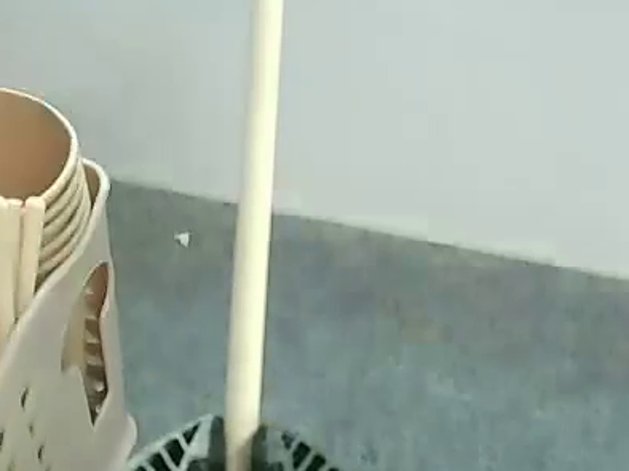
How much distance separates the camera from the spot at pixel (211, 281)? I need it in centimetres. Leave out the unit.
43.3
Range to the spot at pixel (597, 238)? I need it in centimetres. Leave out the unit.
48.8
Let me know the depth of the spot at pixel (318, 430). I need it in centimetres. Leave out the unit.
36.0
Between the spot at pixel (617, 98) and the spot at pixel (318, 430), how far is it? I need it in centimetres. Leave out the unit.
25.2
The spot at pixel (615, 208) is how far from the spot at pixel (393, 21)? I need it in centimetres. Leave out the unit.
19.0
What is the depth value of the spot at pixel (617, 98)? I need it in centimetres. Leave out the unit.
42.3
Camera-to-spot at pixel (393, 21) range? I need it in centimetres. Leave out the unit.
41.0
